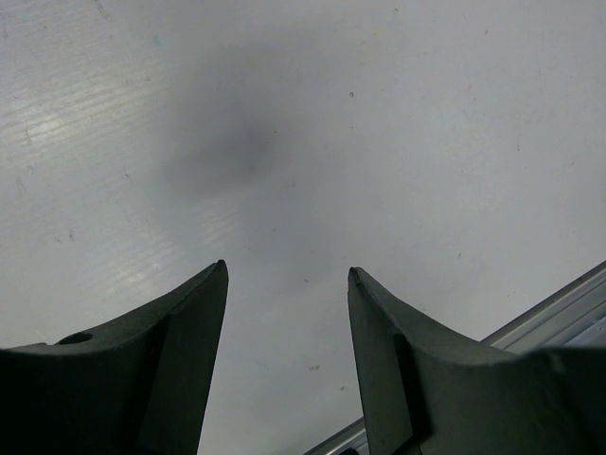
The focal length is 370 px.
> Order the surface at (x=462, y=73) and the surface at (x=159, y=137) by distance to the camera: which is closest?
the surface at (x=159, y=137)
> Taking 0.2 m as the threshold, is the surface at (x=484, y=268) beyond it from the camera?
yes
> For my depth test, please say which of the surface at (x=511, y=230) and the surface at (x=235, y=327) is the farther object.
the surface at (x=511, y=230)
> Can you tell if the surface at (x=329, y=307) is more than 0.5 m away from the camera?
no
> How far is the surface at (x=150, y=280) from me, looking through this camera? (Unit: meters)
approximately 0.251 m
